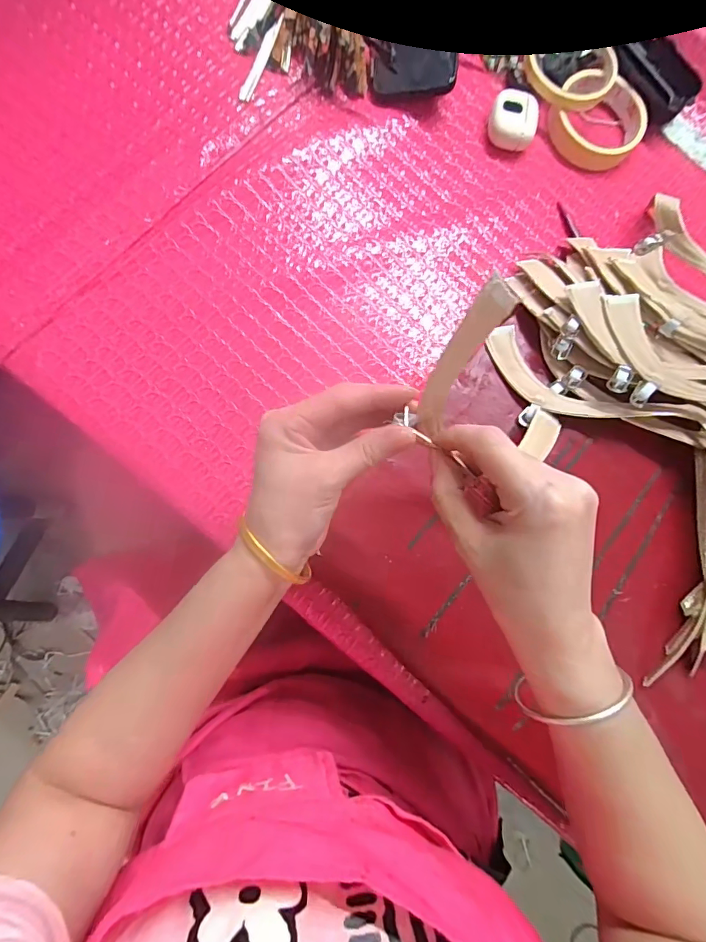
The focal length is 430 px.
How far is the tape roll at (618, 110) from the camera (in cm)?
41.9
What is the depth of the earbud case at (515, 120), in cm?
40.8
